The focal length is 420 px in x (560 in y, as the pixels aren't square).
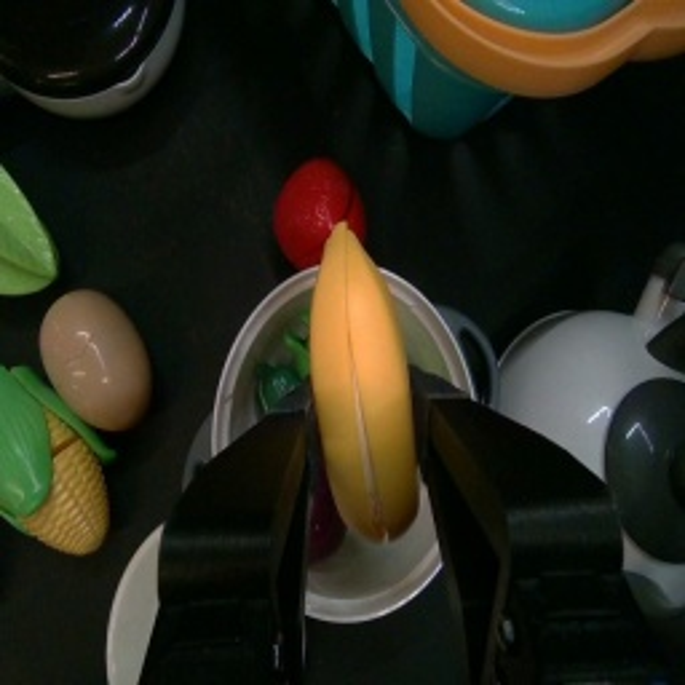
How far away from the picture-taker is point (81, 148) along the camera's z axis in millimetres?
281

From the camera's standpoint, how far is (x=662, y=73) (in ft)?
1.001

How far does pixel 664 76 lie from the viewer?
0.305 m

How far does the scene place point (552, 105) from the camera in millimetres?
299

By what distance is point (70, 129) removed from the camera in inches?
11.07

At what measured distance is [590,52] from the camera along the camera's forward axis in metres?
0.143

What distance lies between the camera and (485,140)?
11.56 inches

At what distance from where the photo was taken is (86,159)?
280mm

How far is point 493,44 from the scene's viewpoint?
143 millimetres
